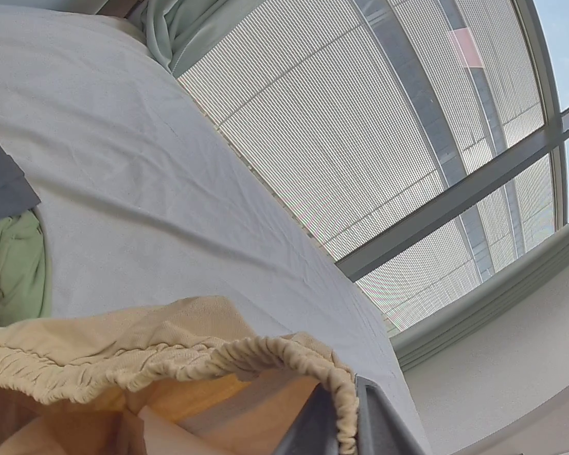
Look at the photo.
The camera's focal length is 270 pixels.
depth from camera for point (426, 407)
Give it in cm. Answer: 151.1 cm
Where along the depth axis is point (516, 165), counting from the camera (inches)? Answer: 44.1 in
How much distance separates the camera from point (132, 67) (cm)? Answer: 68.7 cm
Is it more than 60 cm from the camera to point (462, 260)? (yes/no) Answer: yes
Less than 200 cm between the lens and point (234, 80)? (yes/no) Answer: yes
